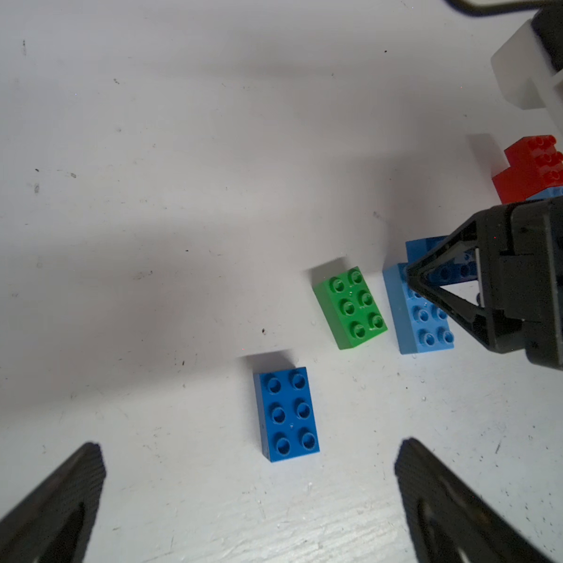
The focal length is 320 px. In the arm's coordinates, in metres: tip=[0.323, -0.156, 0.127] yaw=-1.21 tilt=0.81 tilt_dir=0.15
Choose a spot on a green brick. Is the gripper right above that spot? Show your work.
Green brick: at (343, 294)
Spot straight below the gripper: (207, 418)
Offset right in the picture ≈ 0.092 m
Offset up in the picture ≈ 0.076 m
Picture right, in the arm's axes = (cos(yaw), sin(yaw)) = (cos(-1.21), sin(-1.21)) = (0.353, -0.936)
Picture up, in the arm's axes = (-sin(yaw), cos(yaw)) = (0.936, 0.353)
Move = offset right · picture right + offset up · picture up = 0.092 · (0.353, -0.936) + 0.076 · (0.936, 0.353) = (0.104, -0.059) m
Goal = tip + move = (0.323, -0.156) + (0.104, -0.059) = (0.427, -0.215) m
Length of the move = √(0.104² + (-0.059)²) = 0.120 m
Lined up (within 0.02 m)? 0.120 ≥ 0.02, so no
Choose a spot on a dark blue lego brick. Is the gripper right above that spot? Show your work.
Dark blue lego brick: at (281, 388)
Spot straight below the gripper: (207, 418)
Offset right in the picture ≈ 0.043 m
Offset up in the picture ≈ 0.017 m
Picture right, in the arm's axes = (cos(yaw), sin(yaw)) = (cos(-1.21), sin(-1.21)) = (0.353, -0.936)
Picture up, in the arm's axes = (-sin(yaw), cos(yaw)) = (0.936, 0.353)
Move = offset right · picture right + offset up · picture up = 0.043 · (0.353, -0.936) + 0.017 · (0.936, 0.353) = (0.031, -0.034) m
Goal = tip + move = (0.323, -0.156) + (0.031, -0.034) = (0.354, -0.190) m
Length of the move = √(0.031² + (-0.034)²) = 0.046 m
Lined up (within 0.02 m)? 0.046 ≥ 0.02, so no
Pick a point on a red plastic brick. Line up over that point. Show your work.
Red plastic brick: at (537, 171)
Spot straight below the gripper: (207, 418)
Offset right in the picture ≈ 0.276 m
Offset up in the picture ≈ 0.184 m
Picture right, in the arm's axes = (cos(yaw), sin(yaw)) = (cos(-1.21), sin(-1.21)) = (0.353, -0.936)
Picture up, in the arm's axes = (-sin(yaw), cos(yaw)) = (0.936, 0.353)
Move = offset right · picture right + offset up · picture up = 0.276 · (0.353, -0.936) + 0.184 · (0.936, 0.353) = (0.270, -0.193) m
Goal = tip + move = (0.323, -0.156) + (0.270, -0.193) = (0.593, -0.349) m
Length of the move = √(0.270² + (-0.193)²) = 0.332 m
Lined up already (within 0.02 m)? 0.332 ≥ 0.02, so no
